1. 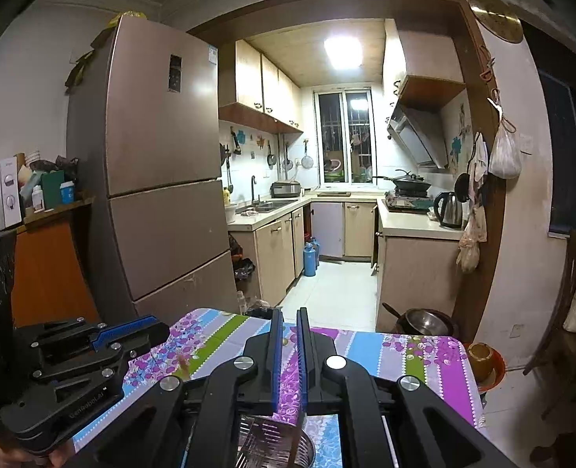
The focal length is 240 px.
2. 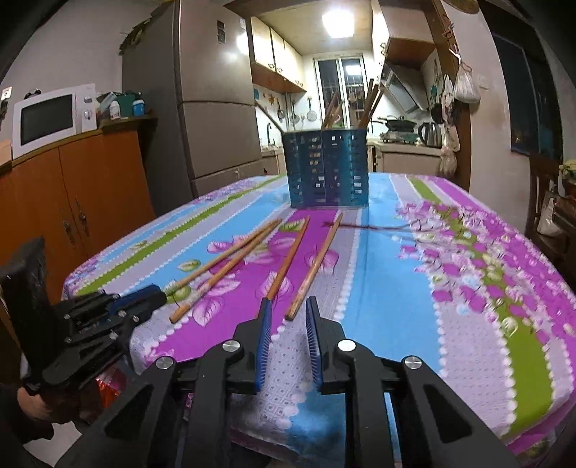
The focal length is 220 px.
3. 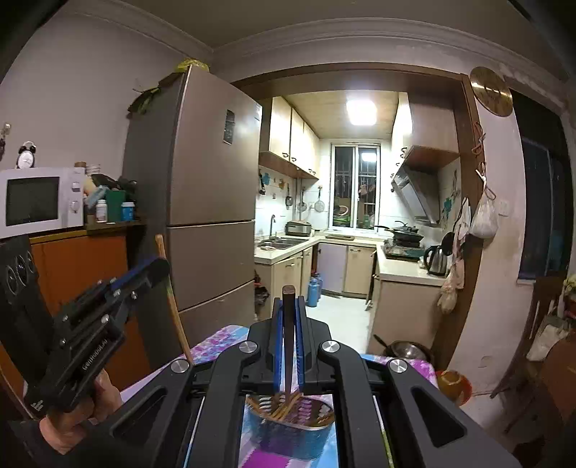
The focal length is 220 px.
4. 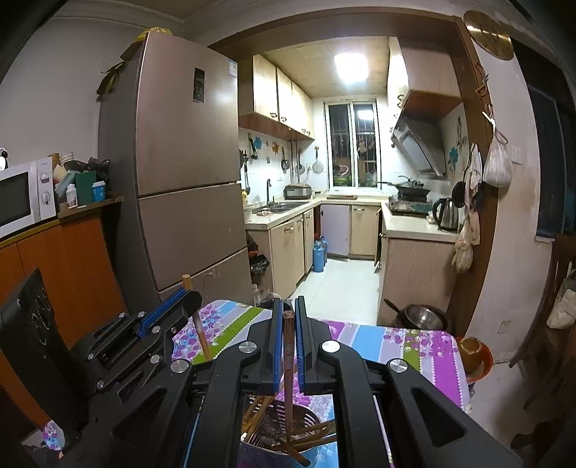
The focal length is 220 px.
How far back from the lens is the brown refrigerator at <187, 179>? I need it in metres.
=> 0.78 meters
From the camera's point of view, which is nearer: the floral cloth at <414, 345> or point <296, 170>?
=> The floral cloth at <414, 345>
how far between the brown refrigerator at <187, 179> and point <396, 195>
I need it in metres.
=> 1.98 meters
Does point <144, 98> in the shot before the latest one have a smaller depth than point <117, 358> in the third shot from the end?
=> No
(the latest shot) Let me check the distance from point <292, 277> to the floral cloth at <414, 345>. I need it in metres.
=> 1.63 meters
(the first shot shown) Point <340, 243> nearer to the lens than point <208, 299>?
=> No
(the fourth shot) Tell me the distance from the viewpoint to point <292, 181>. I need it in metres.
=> 3.23 meters
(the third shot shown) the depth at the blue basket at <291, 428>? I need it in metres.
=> 0.26 meters
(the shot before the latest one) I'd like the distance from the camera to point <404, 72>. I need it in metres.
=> 0.89 meters
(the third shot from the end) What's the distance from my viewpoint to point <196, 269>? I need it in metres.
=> 0.25 meters
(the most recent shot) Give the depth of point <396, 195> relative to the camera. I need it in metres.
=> 2.04 meters
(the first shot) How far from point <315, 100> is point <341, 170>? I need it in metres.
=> 1.08 meters
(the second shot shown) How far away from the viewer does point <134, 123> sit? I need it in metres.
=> 0.71 meters
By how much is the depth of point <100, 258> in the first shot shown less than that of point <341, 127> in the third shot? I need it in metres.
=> 1.98 meters
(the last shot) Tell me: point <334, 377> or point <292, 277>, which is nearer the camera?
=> Point <334, 377>
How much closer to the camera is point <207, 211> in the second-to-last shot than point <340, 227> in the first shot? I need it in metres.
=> 1.91 meters
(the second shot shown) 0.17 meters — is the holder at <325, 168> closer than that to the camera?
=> No
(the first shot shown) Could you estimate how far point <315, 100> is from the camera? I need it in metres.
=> 2.98 meters
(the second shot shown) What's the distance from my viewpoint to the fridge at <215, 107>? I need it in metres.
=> 0.87 meters
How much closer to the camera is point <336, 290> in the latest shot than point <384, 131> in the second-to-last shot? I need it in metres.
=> 0.40 meters
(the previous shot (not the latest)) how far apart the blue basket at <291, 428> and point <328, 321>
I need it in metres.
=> 2.15 meters
